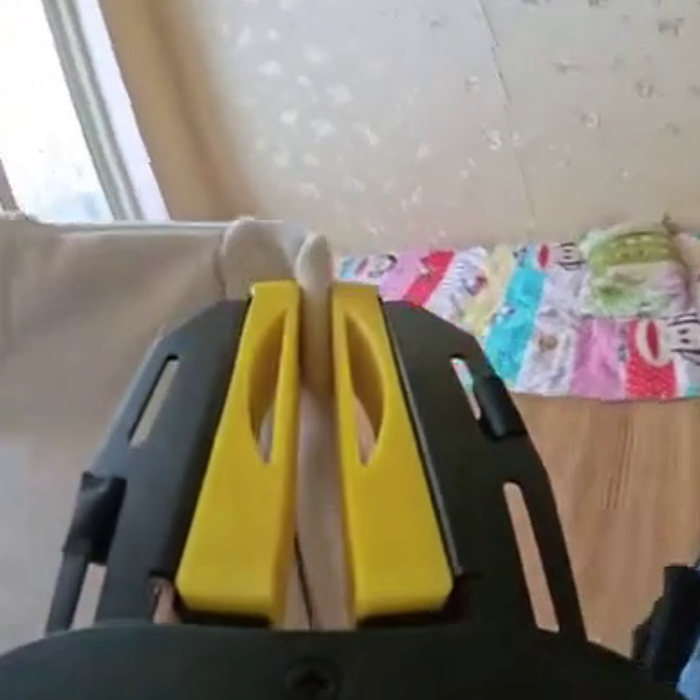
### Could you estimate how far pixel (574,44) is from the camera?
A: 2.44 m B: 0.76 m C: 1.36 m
C: 1.36 m

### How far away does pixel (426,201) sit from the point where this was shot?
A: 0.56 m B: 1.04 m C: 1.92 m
C: 1.92 m

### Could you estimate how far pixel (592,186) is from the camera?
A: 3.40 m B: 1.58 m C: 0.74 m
B: 1.58 m

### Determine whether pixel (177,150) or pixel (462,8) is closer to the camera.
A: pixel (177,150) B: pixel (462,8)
B: pixel (462,8)

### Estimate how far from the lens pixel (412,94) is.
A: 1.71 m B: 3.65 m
A: 1.71 m

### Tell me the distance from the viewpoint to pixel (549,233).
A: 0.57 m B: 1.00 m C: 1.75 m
C: 1.75 m

